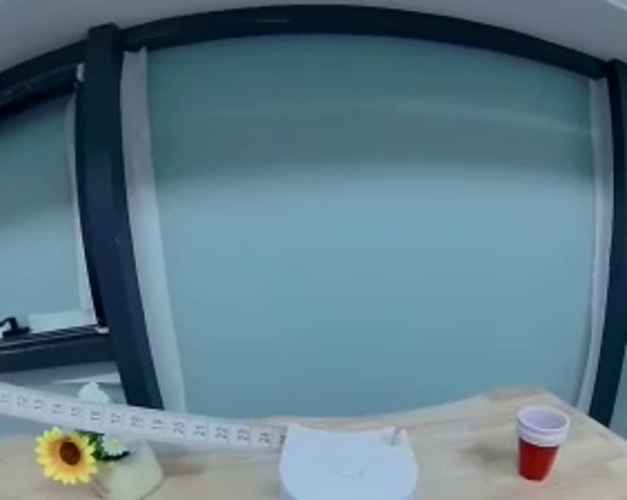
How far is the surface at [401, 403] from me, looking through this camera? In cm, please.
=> 98.7 centimetres
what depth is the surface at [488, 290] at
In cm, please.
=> 99.8 centimetres
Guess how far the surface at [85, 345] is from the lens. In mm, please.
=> 868 millimetres
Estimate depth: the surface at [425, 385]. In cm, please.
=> 99.1 centimetres
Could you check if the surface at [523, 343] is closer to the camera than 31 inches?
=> no
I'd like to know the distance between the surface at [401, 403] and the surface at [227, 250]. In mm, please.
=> 732 millimetres
